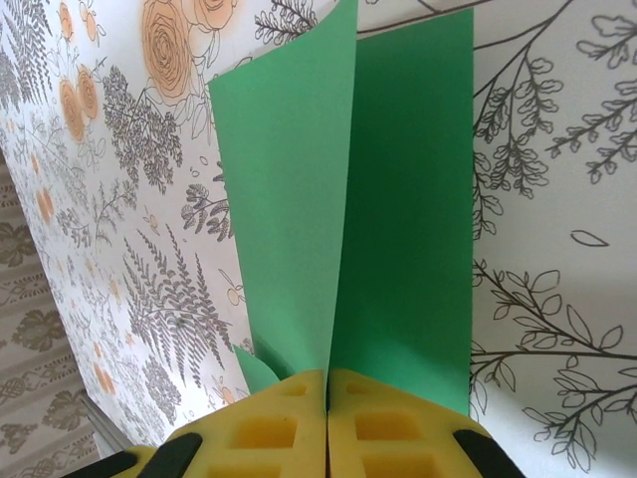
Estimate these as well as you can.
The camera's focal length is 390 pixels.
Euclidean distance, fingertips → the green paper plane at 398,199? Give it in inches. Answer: Roughly 1.9 inches
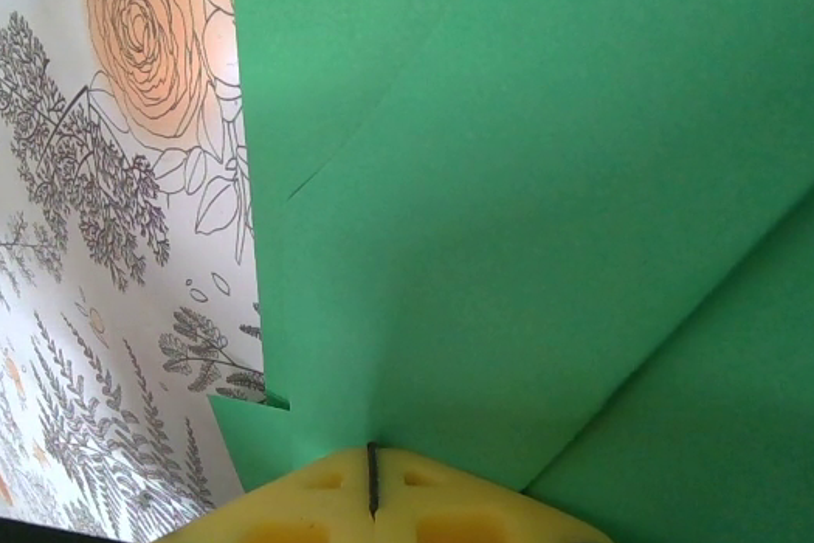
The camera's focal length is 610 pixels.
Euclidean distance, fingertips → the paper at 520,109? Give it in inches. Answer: Roughly 2.4 inches
